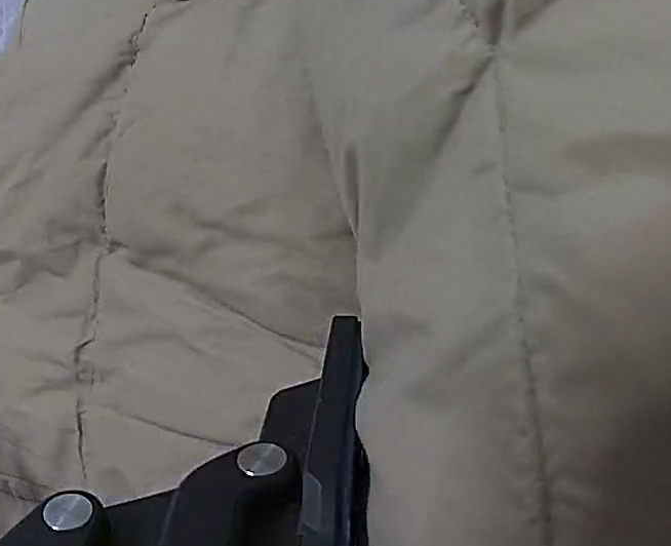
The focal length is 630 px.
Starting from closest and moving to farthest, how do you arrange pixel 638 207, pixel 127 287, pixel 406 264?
1. pixel 638 207
2. pixel 406 264
3. pixel 127 287

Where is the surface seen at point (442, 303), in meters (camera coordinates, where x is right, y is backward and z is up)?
(0.015, -0.086, -0.004)

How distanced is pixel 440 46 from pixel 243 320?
0.252 feet

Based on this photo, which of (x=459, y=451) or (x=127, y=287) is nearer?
(x=459, y=451)

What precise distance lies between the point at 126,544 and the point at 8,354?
0.138m

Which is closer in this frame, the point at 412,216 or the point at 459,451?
the point at 459,451

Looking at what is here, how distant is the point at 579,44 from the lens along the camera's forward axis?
0.072m

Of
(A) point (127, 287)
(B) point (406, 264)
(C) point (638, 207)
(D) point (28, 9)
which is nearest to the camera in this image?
(C) point (638, 207)

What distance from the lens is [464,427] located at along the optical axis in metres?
0.076

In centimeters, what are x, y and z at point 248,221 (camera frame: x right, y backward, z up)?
(-2.0, -14.2, 1.2)

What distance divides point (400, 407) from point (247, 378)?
2.22 inches

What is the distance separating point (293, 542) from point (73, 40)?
196 mm

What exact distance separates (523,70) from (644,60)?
0.066 ft

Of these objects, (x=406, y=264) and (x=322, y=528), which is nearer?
(x=322, y=528)

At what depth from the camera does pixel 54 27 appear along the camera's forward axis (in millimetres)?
215

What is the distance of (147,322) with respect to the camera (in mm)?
157

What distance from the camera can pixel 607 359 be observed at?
6.0 centimetres

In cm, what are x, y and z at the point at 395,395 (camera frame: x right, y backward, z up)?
(0.8, -9.0, -1.8)

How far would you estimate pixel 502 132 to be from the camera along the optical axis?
0.082m

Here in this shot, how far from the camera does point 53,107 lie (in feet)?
0.621

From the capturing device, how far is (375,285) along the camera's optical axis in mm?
103

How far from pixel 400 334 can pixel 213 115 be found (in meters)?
0.089

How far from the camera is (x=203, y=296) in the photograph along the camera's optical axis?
0.493 ft
